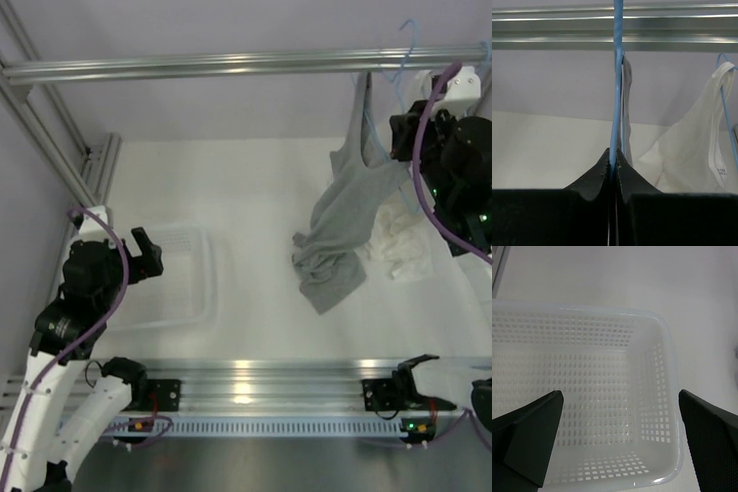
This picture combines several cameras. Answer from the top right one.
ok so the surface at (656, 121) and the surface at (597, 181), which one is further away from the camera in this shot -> The surface at (656, 121).
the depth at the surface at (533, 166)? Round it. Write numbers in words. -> Sixty-six centimetres.
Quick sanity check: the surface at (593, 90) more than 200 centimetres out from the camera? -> No.
